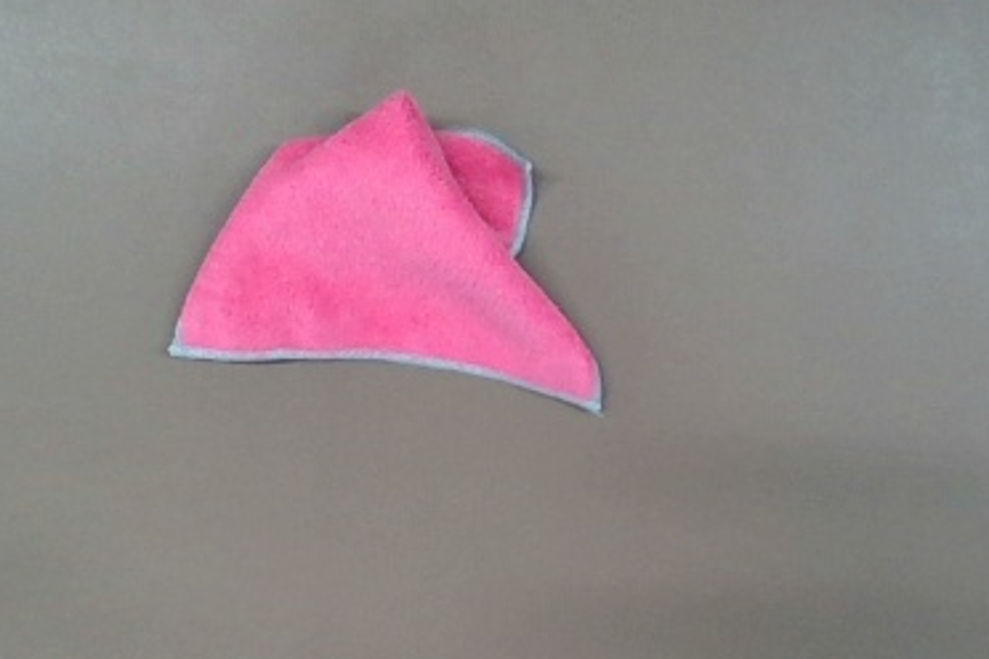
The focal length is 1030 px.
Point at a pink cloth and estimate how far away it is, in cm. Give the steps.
Position in the image: (373, 240)
Endpoints: (387, 359), (420, 109)
Size in pixels = √((420 - 387)² + (359 - 109)²) = 252 px
Physical size ≈ 12.7 cm
Distance from the camera = focal length · physical size / size in pixels = 1030 · 12.7 / 252 = 51.9 cm
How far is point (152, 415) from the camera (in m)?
0.56
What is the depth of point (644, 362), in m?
0.55
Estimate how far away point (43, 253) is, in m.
0.53
